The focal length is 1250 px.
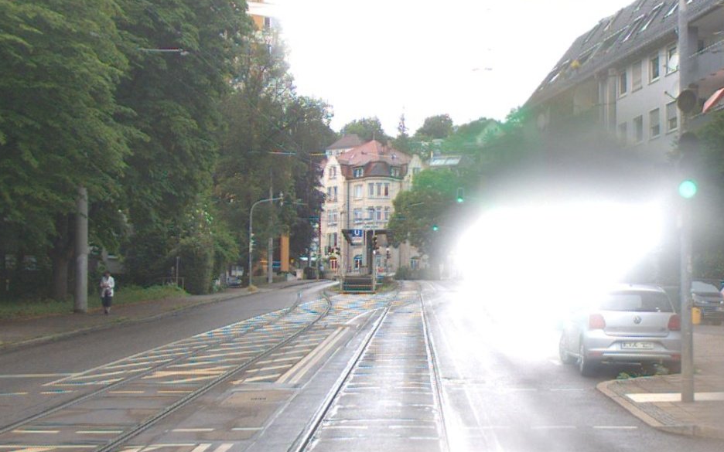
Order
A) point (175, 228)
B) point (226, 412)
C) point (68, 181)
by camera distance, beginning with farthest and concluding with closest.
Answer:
1. point (175, 228)
2. point (68, 181)
3. point (226, 412)

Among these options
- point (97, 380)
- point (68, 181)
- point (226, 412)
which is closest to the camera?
point (226, 412)

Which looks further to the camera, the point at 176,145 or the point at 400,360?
the point at 176,145

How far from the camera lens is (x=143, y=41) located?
148 ft

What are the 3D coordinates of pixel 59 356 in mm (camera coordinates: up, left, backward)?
(-2843, 6841, -28775)

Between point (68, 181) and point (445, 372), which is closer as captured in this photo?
point (445, 372)

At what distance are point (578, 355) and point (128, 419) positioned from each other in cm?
855

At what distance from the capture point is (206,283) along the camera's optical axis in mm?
72004

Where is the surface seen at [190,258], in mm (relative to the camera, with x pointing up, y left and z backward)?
(-1762, 9631, -71329)

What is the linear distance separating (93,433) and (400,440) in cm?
374

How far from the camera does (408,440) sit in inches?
507

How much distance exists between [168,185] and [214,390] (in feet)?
134

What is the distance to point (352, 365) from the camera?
77.4 ft

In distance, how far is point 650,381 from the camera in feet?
61.9

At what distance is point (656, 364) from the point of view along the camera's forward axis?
1968cm

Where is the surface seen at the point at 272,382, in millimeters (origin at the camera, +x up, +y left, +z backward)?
(-2409, 1442, -20222)

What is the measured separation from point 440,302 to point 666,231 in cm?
2658

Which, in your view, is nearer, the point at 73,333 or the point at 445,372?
the point at 445,372

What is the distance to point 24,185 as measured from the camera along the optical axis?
109 feet

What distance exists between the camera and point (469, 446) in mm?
12656

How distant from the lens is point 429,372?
70.9ft

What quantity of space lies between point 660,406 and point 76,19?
93.3ft

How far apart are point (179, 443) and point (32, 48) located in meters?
22.4
